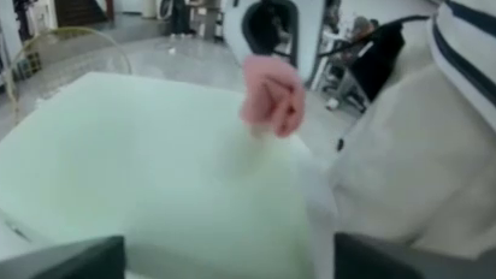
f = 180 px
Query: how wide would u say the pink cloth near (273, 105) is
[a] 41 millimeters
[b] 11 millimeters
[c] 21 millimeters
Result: a
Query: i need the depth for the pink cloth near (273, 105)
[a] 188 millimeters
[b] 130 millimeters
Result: b
